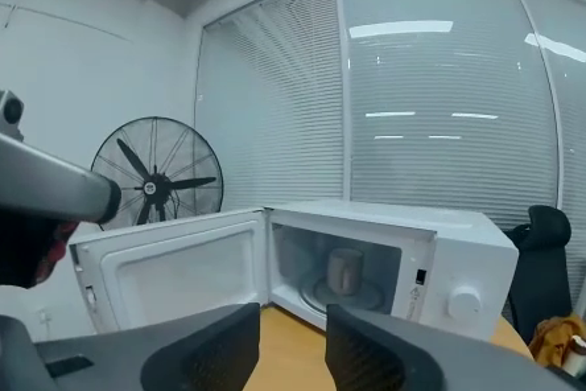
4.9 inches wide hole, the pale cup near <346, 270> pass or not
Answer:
Yes
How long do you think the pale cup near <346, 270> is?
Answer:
10.9 centimetres
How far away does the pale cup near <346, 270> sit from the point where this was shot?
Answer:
41.6 centimetres
